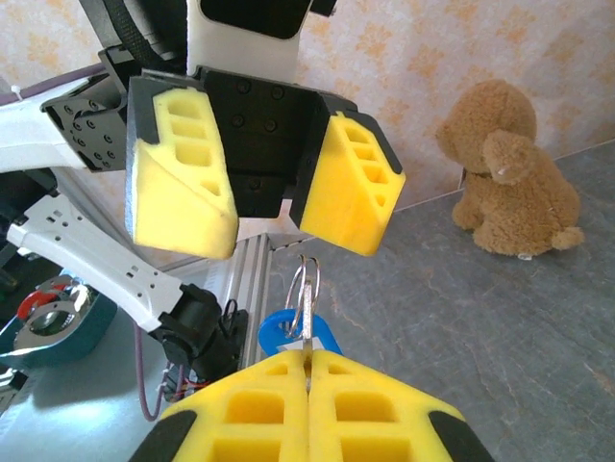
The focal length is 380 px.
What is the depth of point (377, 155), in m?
0.15
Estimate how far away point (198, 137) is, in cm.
12.3
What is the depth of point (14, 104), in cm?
31.4
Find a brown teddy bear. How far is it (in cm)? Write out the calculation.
Pixel: (520, 207)
Opposite edges: (460, 99), (539, 253)
Size in pixels = √((539 - 460)² + (253 - 99)²) = 173 px
Physical size ≈ 22.6 cm
Depth = focal length × physical size / size in pixels = 380 × 22.6 / 173 = 49.6 cm
